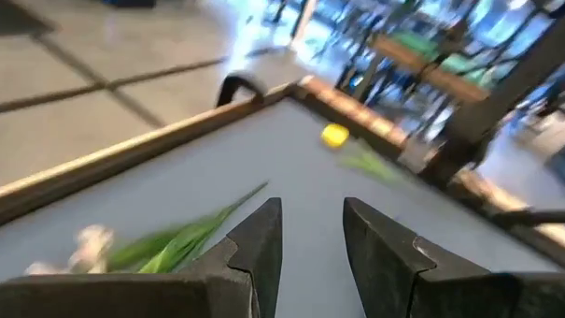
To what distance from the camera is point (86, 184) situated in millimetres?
336

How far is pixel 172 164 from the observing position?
40.9cm

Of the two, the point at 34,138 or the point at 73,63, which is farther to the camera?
the point at 73,63

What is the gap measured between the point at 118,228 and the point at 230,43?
3.180 m

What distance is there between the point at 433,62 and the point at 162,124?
5.315 feet

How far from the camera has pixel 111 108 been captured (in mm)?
1726

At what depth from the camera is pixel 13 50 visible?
5.987 feet

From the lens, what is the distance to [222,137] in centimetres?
49.6

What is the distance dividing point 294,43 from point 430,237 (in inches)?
147.97

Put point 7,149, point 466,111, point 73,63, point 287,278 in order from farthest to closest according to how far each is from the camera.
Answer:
1. point 73,63
2. point 7,149
3. point 466,111
4. point 287,278

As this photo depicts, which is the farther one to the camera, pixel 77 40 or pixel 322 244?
pixel 77 40

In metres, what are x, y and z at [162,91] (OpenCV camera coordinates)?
(-0.817, -0.459, 2.053)

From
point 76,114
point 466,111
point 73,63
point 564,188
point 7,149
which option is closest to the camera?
point 466,111

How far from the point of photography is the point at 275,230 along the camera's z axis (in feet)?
0.269

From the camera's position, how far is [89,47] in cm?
216.1

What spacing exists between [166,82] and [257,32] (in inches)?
79.60

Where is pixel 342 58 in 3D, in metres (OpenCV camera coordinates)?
(0.829, -1.390, 4.181)

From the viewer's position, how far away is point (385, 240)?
0.071 meters

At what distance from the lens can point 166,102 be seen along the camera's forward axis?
1974 mm

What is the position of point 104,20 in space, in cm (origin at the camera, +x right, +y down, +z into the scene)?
(-152.5, -118.5, 257.7)

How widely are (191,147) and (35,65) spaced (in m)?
1.962

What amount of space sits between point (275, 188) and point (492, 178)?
10.965ft

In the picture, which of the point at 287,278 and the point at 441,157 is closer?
the point at 287,278
